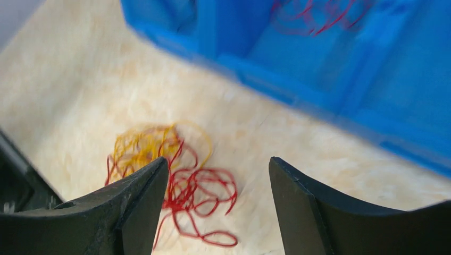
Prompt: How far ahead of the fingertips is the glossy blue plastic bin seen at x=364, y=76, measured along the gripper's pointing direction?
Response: Approx. 6.1 centimeters.

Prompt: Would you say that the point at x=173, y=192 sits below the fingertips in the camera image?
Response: Yep.

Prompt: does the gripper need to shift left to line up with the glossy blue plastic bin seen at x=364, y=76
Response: Nope

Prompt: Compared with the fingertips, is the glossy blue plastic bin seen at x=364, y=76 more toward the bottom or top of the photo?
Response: Top.

